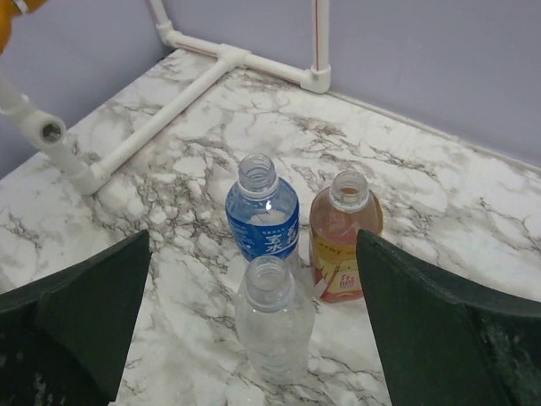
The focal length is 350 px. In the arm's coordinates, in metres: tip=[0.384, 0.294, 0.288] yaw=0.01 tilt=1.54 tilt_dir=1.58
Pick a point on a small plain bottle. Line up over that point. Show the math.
Small plain bottle: pixel (275, 312)
Where the gripper would land: (269, 308)
Error right in the picture ≈ 0.003 m
Error up in the picture ≈ 0.000 m
Picture right, in the arm's axes = (cos(yaw), sin(yaw)) = (cos(0.01), sin(0.01)) = (1.000, 0.010)
Picture up, in the arm's axes = (-sin(yaw), cos(yaw)) = (-0.010, 1.000)
Move = error right * picture right + error up * picture up = 0.003 * (1.000, 0.010) + 0.000 * (-0.010, 1.000) = (0.003, 0.000) m
New position = tip + move = (0.384, 0.294) + (0.003, 0.000) = (0.387, 0.294) m
Distance to move = sqrt(0.003^2 + 0.000^2) = 0.003 m
Lined up before moving (within 0.02 m)? 0.003 < 0.02, so yes
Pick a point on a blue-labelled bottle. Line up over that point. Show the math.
Blue-labelled bottle: pixel (261, 205)
Where the gripper would land: (269, 308)
Error right in the picture ≈ -0.006 m
Error up in the picture ≈ 0.085 m
Picture right, in the arm's axes = (cos(yaw), sin(yaw)) = (cos(0.01), sin(0.01)) = (1.000, 0.010)
Picture up, in the arm's axes = (-sin(yaw), cos(yaw)) = (-0.010, 1.000)
Move = error right * picture right + error up * picture up = -0.006 * (1.000, 0.010) + 0.085 * (-0.010, 1.000) = (-0.007, 0.085) m
New position = tip + move = (0.384, 0.294) + (-0.007, 0.085) = (0.377, 0.379) m
Distance to move = sqrt((-0.007)^2 + 0.085^2) = 0.085 m
Lined up before moving (within 0.02 m)? 0.085 >= 0.02, so no
